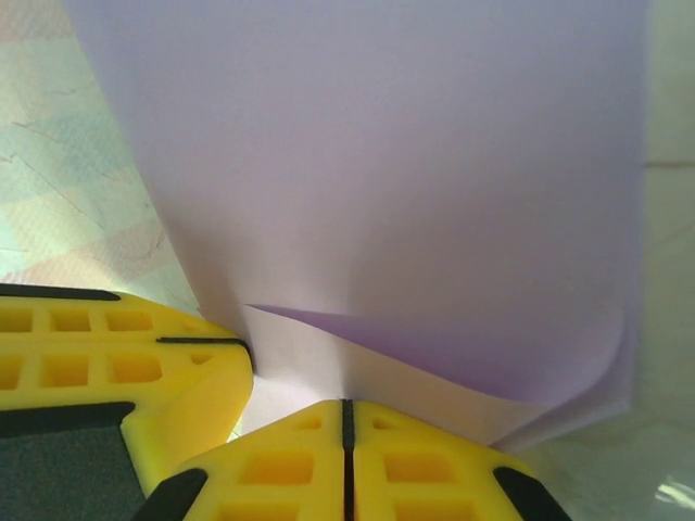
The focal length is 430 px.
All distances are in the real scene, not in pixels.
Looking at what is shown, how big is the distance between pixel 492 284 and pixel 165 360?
0.070 meters

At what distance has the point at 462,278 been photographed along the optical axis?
62mm

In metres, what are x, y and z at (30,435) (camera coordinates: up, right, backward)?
(-0.027, -0.049, -0.066)

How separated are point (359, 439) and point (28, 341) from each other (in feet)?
0.227

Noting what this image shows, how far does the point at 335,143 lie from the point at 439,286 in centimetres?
2.7

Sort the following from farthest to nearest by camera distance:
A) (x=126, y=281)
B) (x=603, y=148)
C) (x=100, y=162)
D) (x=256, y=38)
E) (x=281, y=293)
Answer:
1. (x=126, y=281)
2. (x=100, y=162)
3. (x=281, y=293)
4. (x=256, y=38)
5. (x=603, y=148)

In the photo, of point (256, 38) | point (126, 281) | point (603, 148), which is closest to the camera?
point (603, 148)

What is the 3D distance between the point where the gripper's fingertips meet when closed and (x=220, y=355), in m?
0.034

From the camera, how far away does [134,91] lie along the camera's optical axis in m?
0.095

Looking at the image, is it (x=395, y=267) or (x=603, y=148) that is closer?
(x=603, y=148)

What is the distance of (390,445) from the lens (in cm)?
7.0

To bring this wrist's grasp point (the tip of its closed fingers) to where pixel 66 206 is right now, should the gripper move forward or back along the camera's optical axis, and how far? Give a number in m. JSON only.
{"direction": "forward", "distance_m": 0.062}

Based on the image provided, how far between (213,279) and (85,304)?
0.031m

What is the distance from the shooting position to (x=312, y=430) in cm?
7.5

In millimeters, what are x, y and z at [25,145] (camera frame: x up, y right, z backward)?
(43, -116, -155)

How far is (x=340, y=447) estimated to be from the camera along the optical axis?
0.070m

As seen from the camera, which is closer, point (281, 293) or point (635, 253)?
point (635, 253)

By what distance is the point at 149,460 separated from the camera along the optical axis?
0.079 m

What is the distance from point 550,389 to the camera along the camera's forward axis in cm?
6.1

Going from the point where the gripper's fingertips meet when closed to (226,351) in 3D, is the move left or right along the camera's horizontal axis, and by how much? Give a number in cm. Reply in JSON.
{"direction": "left", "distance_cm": 3.0}

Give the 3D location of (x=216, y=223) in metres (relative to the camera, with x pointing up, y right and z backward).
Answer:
(0.009, -0.029, -0.097)

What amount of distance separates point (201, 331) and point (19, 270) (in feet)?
0.711

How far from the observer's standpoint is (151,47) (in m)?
0.084

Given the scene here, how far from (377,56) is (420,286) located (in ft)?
0.111

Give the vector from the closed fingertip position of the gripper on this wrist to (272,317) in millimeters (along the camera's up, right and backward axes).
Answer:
(22, -18, -6)

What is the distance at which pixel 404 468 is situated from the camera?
0.071 meters
